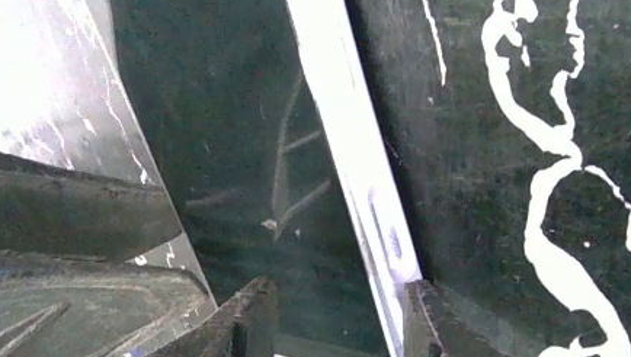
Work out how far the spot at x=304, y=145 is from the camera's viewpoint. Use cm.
Approx. 15.7 cm.
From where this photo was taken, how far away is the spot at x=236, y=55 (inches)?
Approx. 6.4 in.
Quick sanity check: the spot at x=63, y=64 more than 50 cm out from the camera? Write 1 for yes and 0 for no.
0
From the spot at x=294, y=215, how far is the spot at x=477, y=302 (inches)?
Approx. 2.1 in.
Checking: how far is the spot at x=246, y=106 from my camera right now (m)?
Approx. 0.166 m.
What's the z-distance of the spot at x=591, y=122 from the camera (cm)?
Approx. 10.8 cm.
